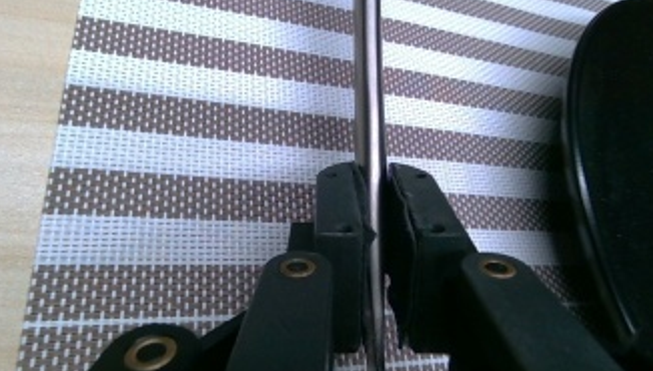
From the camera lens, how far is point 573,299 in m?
0.132

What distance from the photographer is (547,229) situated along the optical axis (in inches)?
5.51

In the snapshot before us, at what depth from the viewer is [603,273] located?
0.108 metres

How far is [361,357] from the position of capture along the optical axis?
0.089 m

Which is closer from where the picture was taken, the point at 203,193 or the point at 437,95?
the point at 203,193

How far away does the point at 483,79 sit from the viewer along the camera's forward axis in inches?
6.27

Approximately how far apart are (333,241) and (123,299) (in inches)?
2.01

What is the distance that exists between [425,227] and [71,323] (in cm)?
7.4

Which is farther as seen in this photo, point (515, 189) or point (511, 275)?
point (515, 189)

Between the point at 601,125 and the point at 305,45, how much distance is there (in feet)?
0.355

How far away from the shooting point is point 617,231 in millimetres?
137

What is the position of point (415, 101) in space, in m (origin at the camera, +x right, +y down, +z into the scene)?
(0.030, -0.028, 0.144)

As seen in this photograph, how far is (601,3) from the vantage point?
0.696ft

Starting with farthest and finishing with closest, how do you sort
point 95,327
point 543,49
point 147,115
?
point 543,49 → point 147,115 → point 95,327

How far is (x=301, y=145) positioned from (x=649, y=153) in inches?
5.25

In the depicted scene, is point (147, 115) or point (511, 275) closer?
point (511, 275)

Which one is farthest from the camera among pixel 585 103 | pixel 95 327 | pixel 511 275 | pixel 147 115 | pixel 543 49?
pixel 543 49

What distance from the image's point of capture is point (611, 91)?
6.24 inches

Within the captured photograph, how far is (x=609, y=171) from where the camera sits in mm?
147

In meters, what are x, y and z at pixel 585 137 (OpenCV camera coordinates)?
(0.083, -0.015, 0.137)

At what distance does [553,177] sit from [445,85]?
0.164 feet

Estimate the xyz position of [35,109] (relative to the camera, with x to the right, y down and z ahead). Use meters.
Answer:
(-0.070, -0.018, 0.105)

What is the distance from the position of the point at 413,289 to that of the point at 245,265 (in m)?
0.045
